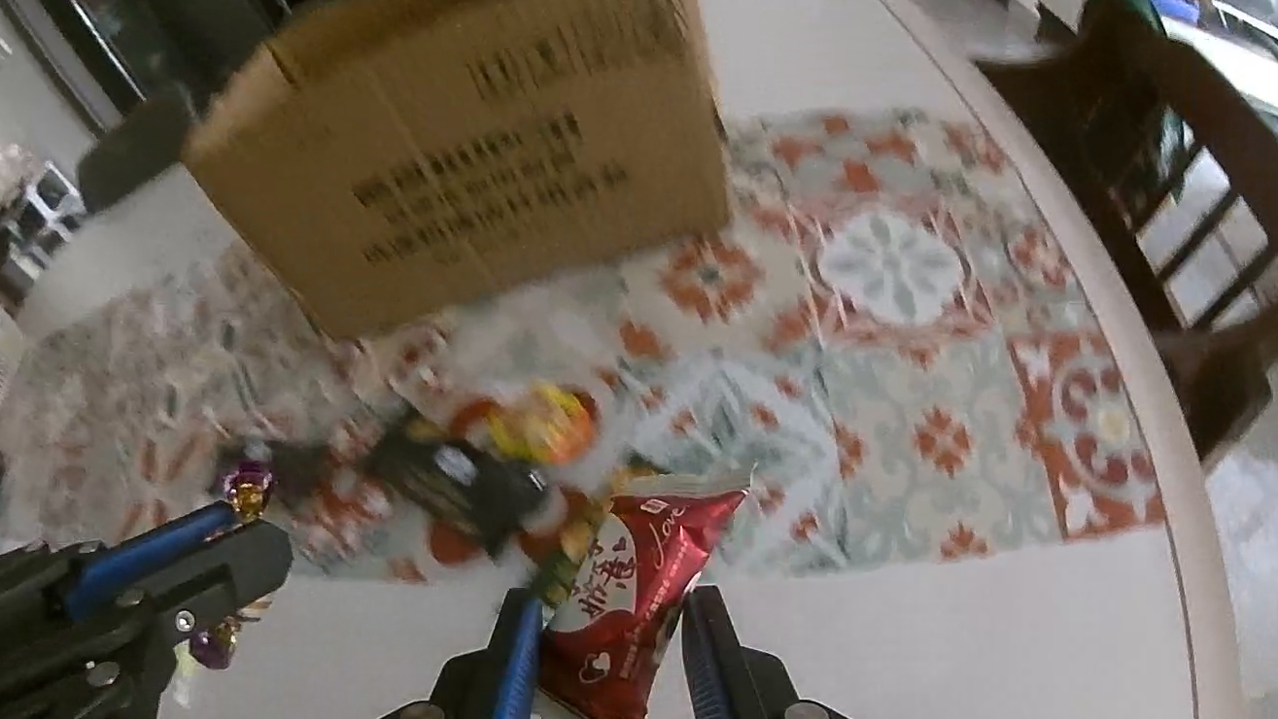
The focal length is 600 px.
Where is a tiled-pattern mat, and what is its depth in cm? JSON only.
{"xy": [894, 357], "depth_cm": 24.0}
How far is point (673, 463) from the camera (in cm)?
24.2
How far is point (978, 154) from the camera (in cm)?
28.6
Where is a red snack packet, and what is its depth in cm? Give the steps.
Position in the image: (637, 601)
Opposite edges: (577, 714), (678, 491)
Apparent size = √((678 − 577)² + (714 − 491)²) = 245 px
Real size ≈ 4.8 cm
Distance from the camera = focal length × real size ÷ apparent size = 600 × 4.8 ÷ 245 = 11.8 cm
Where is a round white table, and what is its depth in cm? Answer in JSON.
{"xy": [942, 649], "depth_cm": 18.2}
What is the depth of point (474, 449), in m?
0.26
